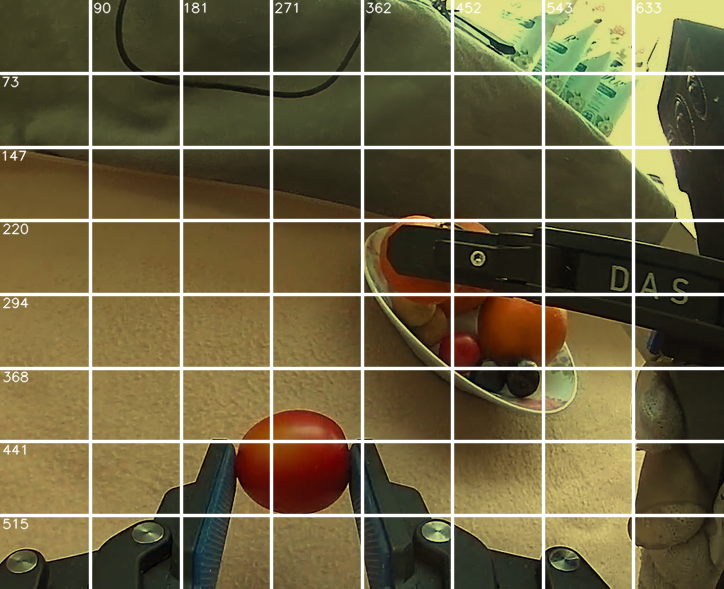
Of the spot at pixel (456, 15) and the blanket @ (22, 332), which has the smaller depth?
The blanket @ (22, 332).
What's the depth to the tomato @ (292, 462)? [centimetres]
Roughly 10.5 centimetres.
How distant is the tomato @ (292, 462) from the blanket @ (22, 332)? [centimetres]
Roughly 14.4 centimetres.
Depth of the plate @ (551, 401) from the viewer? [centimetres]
Roughly 24.6 centimetres.
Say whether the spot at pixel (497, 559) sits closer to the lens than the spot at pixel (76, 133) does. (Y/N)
Y.
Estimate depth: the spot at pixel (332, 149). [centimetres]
Roughly 29.3 centimetres.
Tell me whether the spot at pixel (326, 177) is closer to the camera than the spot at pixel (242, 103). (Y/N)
N.
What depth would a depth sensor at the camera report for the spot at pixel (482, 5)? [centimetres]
Roughly 50.8 centimetres.
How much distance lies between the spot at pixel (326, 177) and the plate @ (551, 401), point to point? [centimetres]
Roughly 22.1 centimetres.
